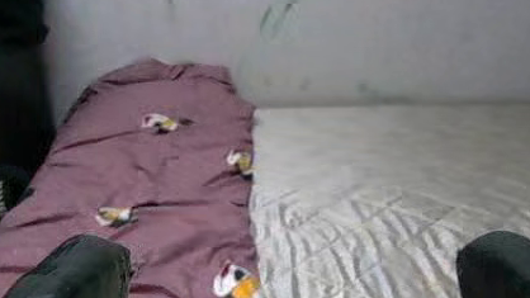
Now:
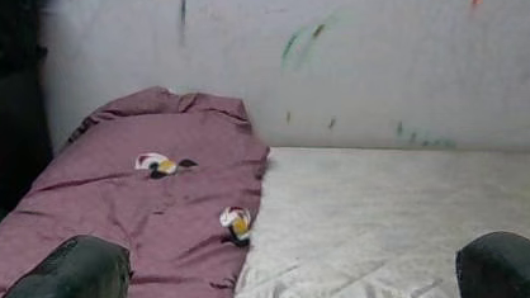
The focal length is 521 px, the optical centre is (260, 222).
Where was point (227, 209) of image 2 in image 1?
[232, 152]
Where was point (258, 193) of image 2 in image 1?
[251, 142]
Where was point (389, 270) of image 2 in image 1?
[367, 190]
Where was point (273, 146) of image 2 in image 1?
[256, 106]
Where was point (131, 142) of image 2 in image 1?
[134, 106]
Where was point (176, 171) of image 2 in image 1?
[178, 128]
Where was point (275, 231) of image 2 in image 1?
[271, 169]
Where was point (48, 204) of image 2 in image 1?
[76, 157]
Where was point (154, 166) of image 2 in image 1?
[158, 125]
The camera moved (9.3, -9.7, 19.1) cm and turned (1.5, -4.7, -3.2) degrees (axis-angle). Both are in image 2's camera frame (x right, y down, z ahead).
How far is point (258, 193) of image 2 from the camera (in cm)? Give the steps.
Same point in image 1: (251, 142)
Lens distortion: small
With the camera's turn undone = (251, 142) rotated by (-1.5, 4.7, 3.2) degrees = (298, 157)
Parallax in x = 298 - 258 = 40 px
Pixels from centre = 298 - 260 = 38 px
Depth = (focal length × move right - pixels from centre × move ahead) / parallax = (521 × 9.3 - 38 × 19.1) / 40 = (4845.3 - 725.8) / 40 = 4119.5 / 40 = 103.0 cm
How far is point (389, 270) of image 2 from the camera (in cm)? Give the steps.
Same point in image 1: (367, 190)
Lens distortion: small
With the camera's turn undone = (367, 190) rotated by (-1.5, 4.7, 3.2) degrees = (414, 210)
Parallax in y = 210 - 270 = -60 px
Pixels from centre = 210 - 222 = -12 px
Depth = (focal length × move down - pixels from centre × move ahead) / parallax = (521 × (-9.7) - (-12) × 19.1) / (-60) = (-5053.7 - (-229.2)) / (-60) = -4824.5 / (-60) = 80.4 cm
